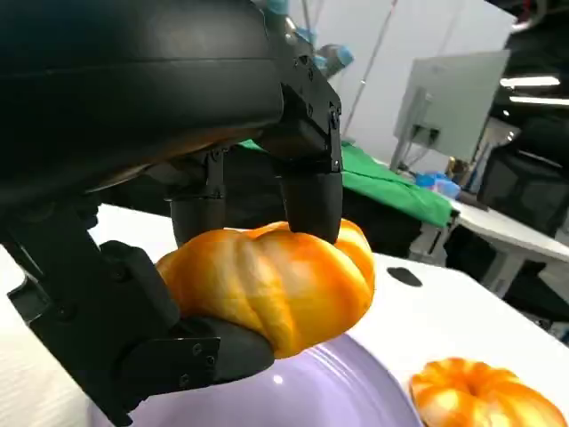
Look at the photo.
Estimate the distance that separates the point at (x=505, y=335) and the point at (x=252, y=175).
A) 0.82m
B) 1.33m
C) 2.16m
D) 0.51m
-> D
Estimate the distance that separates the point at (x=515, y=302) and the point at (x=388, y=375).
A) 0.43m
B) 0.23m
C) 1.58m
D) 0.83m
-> C
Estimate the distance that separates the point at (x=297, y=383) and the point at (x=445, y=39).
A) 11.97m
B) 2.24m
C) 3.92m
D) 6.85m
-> B
